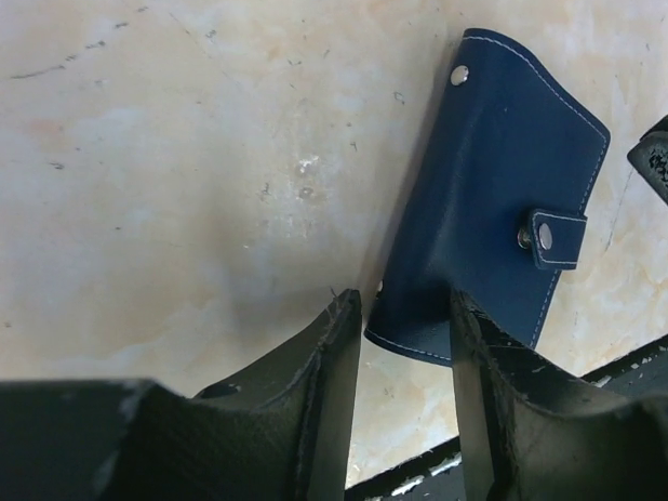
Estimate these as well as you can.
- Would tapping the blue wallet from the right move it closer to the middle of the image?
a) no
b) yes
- b
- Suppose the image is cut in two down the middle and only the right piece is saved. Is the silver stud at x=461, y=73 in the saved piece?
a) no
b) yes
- b
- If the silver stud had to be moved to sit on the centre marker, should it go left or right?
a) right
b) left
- b
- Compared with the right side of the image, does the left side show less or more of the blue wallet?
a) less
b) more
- a
